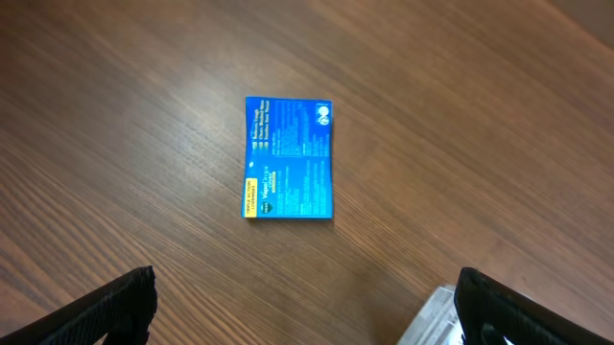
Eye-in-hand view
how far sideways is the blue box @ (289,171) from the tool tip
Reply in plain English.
Laterally, the blue box @ (289,171) lies away from the gripper tips by 17 mm left.
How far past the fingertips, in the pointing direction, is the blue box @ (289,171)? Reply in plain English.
The along-axis distance from the fingertips to the blue box @ (289,171) works out to 184 mm.
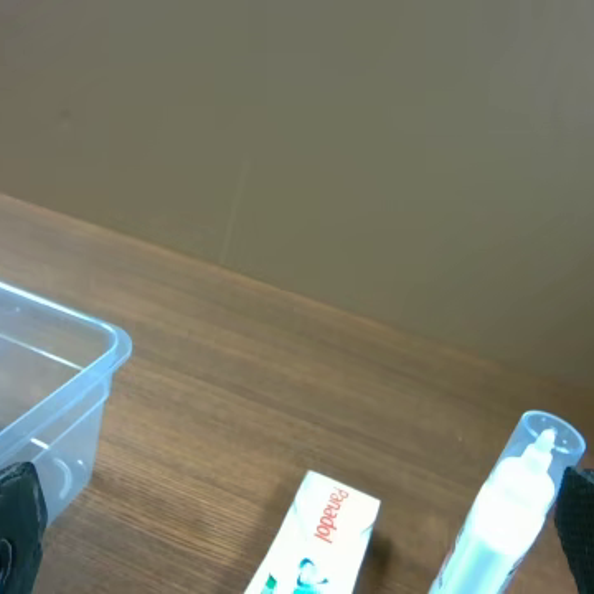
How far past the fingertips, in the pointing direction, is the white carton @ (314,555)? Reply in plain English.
The along-axis distance from the fingertips to the white carton @ (314,555) works out to 130 mm.
